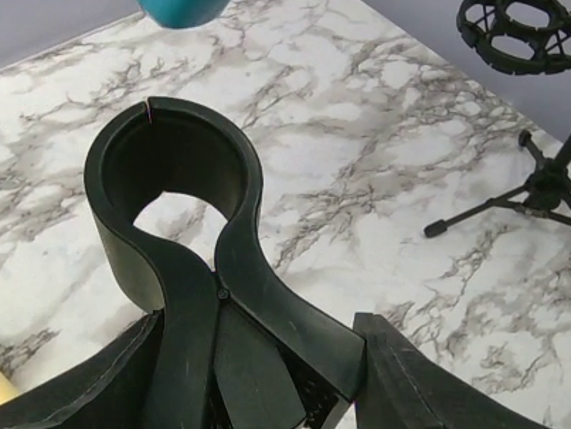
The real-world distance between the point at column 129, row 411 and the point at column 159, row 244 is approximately 4.1 cm.
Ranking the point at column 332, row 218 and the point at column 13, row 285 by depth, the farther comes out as the point at column 332, row 218.
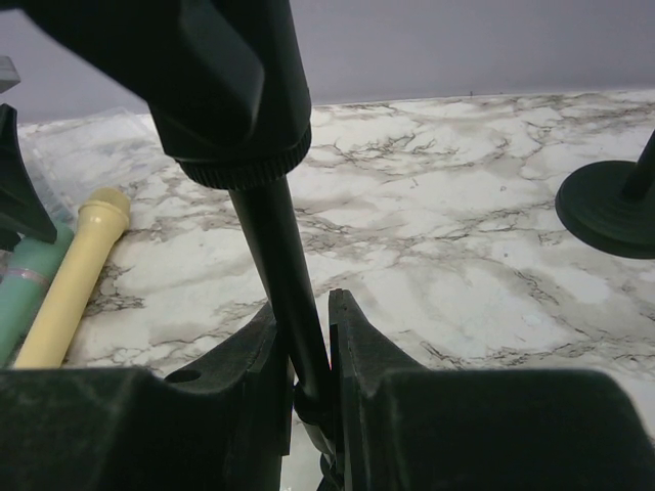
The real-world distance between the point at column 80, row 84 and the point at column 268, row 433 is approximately 70.3 cm.
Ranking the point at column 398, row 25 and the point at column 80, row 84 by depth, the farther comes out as the point at column 80, row 84.
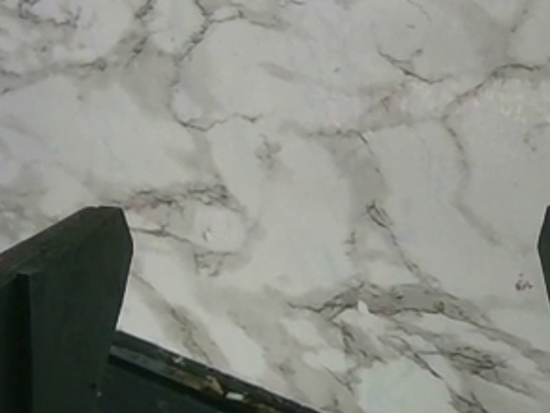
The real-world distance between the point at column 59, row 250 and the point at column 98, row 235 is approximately 1.6 cm.
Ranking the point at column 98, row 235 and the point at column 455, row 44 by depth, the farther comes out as the point at column 455, row 44.
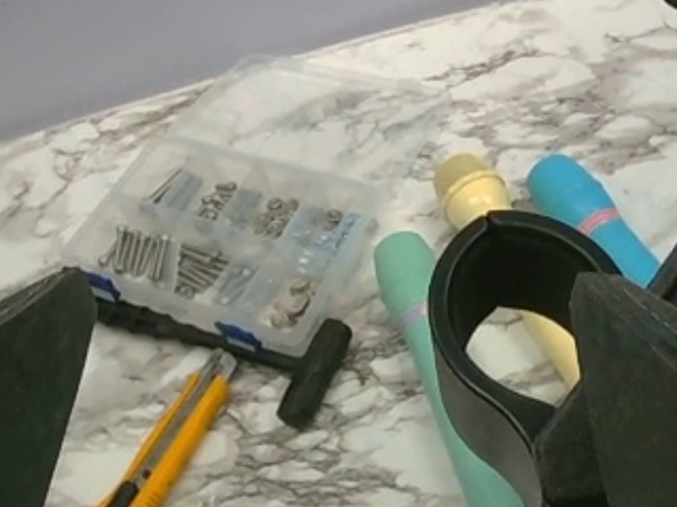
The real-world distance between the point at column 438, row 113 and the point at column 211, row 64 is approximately 22.1 cm.
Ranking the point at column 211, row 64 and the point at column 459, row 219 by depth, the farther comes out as the point at column 211, row 64.
